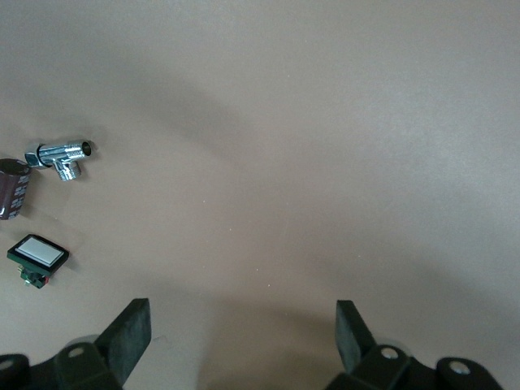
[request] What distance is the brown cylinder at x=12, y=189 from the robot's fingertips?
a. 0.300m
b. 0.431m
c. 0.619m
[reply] a
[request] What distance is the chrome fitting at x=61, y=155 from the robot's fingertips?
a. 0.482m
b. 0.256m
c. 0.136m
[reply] b
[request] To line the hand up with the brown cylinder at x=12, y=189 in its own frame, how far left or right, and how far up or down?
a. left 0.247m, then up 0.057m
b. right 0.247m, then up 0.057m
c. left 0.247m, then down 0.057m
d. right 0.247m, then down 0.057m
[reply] a
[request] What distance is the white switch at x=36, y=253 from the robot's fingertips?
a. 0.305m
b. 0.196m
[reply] a
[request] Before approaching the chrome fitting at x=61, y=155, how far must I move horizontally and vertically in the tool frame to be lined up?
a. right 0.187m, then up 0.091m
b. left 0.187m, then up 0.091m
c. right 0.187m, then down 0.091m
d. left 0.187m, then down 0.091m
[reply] b
